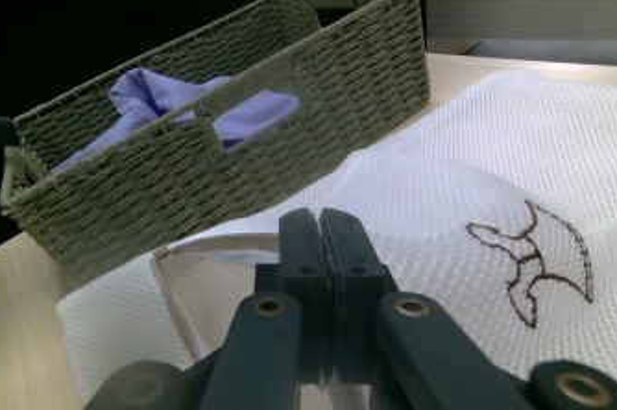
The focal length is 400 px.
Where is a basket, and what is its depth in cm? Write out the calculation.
Location: (165, 185)
Edge pixels: (15, 219), (420, 30)
Span in the image = sqrt((420 - 15)^2 + (219 - 30)^2) = 447 px
Physical span ≈ 37.3 cm
Distance from the camera = focal length * physical span / span in the image = 400 * 37.3 / 447 = 33.4 cm
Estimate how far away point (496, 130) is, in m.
0.344
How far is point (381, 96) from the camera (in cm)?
38.3
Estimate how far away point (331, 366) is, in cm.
7.8
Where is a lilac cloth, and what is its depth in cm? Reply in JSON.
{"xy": [146, 93], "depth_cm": 42.7}
